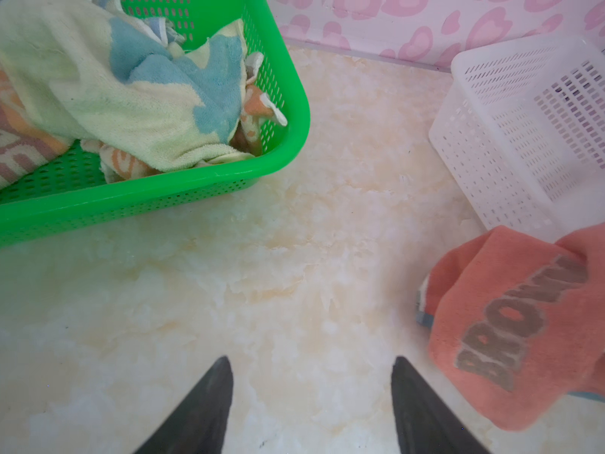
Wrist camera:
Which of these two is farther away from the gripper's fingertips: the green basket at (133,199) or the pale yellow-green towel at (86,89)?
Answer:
The pale yellow-green towel
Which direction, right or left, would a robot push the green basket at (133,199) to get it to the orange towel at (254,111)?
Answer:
Right
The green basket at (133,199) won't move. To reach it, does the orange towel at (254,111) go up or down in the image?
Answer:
Down
